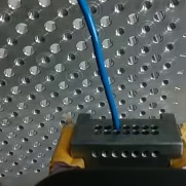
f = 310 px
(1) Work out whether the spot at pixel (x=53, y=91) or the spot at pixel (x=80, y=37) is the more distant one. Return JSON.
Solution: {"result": "spot at pixel (x=53, y=91)"}
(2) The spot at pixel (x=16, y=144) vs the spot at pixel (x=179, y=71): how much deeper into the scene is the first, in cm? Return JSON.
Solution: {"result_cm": 6.2}
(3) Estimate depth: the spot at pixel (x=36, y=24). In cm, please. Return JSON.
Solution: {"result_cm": 22.8}
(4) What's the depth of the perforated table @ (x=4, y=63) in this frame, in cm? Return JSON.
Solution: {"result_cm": 25.2}
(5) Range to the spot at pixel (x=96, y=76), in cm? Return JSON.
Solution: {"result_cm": 26.8}
